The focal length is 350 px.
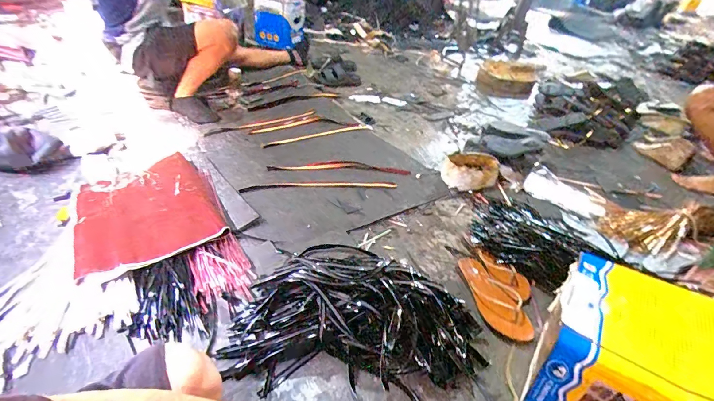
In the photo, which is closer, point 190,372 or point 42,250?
point 190,372

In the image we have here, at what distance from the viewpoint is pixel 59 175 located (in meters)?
1.115

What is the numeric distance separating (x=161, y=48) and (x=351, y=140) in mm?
869

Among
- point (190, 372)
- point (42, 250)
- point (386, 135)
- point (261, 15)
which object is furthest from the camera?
point (261, 15)

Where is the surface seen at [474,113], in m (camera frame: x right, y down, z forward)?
(0.606, -0.451, 1.784)

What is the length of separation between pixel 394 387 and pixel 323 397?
12.9 cm

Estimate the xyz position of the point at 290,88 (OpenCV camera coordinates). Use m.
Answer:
(-0.331, -0.559, 1.731)

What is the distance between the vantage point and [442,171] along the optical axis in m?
1.245

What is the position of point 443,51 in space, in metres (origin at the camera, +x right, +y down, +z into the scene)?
(0.633, -1.095, 2.543)

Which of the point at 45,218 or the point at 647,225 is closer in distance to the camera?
the point at 45,218

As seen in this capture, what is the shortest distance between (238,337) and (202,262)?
0.257 metres

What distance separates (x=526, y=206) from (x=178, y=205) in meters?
1.088

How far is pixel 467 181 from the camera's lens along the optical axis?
1206 millimetres

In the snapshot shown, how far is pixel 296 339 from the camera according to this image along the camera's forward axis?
2.105ft

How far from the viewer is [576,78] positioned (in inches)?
93.42

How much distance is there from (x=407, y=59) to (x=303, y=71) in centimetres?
77.4

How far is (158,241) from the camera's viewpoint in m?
0.987

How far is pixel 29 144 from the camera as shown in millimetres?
1089

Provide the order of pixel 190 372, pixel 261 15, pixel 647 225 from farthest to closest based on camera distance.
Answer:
pixel 261 15 → pixel 647 225 → pixel 190 372

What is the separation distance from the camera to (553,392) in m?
0.575

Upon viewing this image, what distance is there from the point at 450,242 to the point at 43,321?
94.9 cm

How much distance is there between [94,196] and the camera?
1032 mm

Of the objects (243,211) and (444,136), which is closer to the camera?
(243,211)
